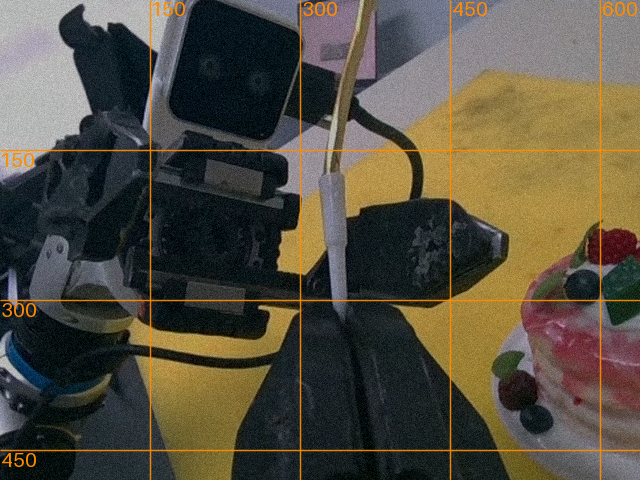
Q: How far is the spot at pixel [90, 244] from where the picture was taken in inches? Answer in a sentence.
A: Relative to the camera, the spot at pixel [90, 244] sits at a depth of 5.8 inches.
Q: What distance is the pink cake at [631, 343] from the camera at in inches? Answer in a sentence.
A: The range from the camera to the pink cake at [631, 343] is 7.8 inches.
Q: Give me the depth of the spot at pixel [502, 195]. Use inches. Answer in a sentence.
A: Looking through the camera, the spot at pixel [502, 195] is about 16.4 inches away.
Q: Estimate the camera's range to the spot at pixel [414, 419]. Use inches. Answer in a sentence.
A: The spot at pixel [414, 419] sits 2.5 inches from the camera.
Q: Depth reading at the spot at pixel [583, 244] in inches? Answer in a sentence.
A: The spot at pixel [583, 244] has a depth from the camera of 9.0 inches.
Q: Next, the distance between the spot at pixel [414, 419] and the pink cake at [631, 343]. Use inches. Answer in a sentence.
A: The distance from the spot at pixel [414, 419] to the pink cake at [631, 343] is 6.8 inches.
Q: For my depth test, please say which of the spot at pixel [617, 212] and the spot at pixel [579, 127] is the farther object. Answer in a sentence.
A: In this photo, of the spot at pixel [617, 212] and the spot at pixel [579, 127], the more distant one is the spot at pixel [579, 127].
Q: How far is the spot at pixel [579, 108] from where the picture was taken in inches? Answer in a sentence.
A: In this image, the depth of the spot at pixel [579, 108] is roughly 18.5 inches.
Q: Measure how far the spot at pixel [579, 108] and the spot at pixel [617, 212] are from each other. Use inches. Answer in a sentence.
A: A straight line from the spot at pixel [579, 108] to the spot at pixel [617, 212] would be 6.2 inches long.
